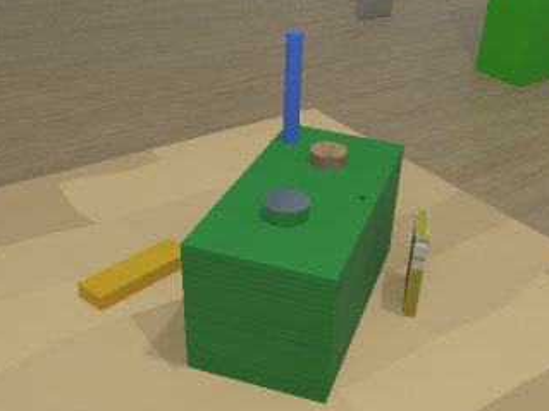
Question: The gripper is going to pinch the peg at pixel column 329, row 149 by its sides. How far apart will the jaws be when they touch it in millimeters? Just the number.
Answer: 22

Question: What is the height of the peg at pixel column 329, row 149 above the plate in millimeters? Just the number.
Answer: 8

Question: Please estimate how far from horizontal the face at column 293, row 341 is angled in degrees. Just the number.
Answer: 90

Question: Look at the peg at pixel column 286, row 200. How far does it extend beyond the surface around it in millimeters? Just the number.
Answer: 8

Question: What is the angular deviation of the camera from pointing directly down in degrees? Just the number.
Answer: 60

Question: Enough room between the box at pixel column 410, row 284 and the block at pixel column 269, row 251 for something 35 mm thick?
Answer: no

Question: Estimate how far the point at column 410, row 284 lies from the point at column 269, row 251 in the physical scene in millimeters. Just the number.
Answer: 111

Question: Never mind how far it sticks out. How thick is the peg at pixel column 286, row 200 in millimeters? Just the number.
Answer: 24

